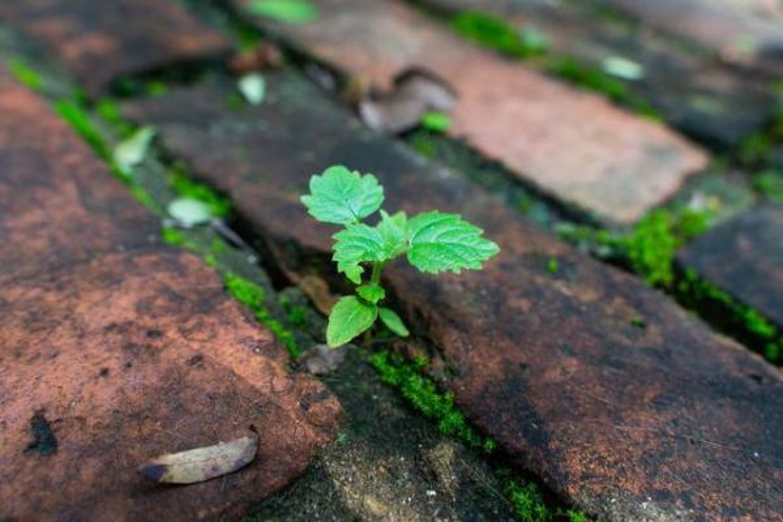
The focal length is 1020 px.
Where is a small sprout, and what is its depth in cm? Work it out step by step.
Pixel: (385, 247)
Opposite edges: (302, 200), (479, 268)
Size in the image = √((479 - 302)² + (268 - 200)²) = 190 px
Real size ≈ 5.0 cm
Distance from the camera = focal length · real size / size in the image = 1020 · 5.0 / 190 = 26.8 cm
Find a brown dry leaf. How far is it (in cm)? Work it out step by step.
Pixel: (201, 462)
Opposite edges: (144, 475), (257, 449)
Size in the image = √((257 - 144)² + (475 - 449)²) = 116 px
Real size ≈ 2.8 cm
Distance from the camera = focal length · real size / size in the image = 1020 · 2.8 / 116 = 24.6 cm
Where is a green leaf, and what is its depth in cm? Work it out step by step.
Pixel: (446, 243)
Opposite edges: (410, 236), (499, 251)
Size in the image = √((499 - 410)² + (251 - 236)²) = 90 px
Real size ≈ 2.3 cm
Distance from the camera = focal length · real size / size in the image = 1020 · 2.3 / 90 = 26.1 cm
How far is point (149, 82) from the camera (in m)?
0.382
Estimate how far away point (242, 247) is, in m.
0.318
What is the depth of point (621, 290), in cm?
30.5
